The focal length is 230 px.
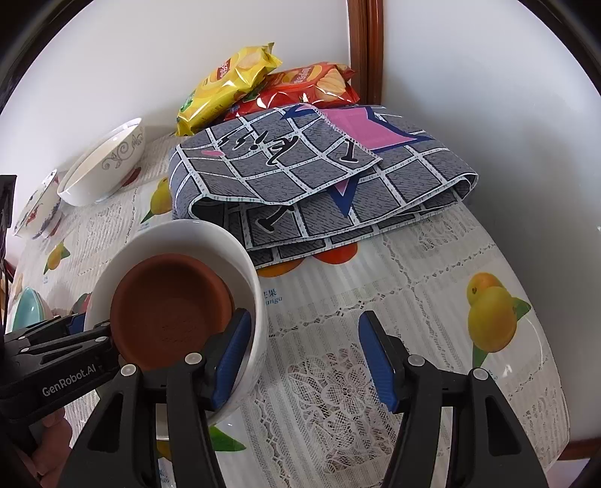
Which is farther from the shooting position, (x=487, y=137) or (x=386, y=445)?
(x=487, y=137)

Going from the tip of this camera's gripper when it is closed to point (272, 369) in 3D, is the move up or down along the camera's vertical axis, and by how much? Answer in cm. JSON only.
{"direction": "down", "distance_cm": 3.4}

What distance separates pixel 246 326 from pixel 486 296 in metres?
0.173

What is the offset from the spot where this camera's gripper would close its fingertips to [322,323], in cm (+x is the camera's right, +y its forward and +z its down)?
(1.0, 1.6, 0.7)

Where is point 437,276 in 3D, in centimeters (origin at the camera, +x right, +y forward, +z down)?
(10.0, 15.5, 1.5)

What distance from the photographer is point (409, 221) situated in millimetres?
172

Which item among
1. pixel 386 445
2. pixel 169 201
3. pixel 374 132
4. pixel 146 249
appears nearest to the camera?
pixel 386 445

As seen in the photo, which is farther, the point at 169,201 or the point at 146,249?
the point at 169,201

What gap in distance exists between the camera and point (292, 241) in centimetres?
16.0

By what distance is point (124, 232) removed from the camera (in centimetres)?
20.9

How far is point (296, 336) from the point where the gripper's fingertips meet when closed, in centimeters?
2.0

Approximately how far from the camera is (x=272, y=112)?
0.214m

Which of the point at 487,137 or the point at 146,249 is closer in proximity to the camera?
the point at 146,249

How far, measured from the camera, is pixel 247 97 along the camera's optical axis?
0.272 metres

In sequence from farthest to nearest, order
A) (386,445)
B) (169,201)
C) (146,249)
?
(169,201), (146,249), (386,445)

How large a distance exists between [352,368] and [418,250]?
10.3 cm

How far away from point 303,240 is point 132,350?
13.1 centimetres

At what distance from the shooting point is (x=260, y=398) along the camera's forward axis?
121mm

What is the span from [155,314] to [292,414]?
0.100m

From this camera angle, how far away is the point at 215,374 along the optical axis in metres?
0.067

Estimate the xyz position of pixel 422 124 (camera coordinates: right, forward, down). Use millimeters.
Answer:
(214, 334, -241)

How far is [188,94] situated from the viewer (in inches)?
12.77

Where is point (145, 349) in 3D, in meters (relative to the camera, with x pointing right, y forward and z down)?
(-0.087, 0.096, 0.050)

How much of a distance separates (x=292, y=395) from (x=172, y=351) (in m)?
0.074

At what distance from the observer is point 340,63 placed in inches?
14.50

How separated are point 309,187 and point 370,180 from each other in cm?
5.5

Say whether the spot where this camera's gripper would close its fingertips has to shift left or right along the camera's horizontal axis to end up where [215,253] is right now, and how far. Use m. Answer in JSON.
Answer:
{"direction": "left", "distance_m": 0.052}
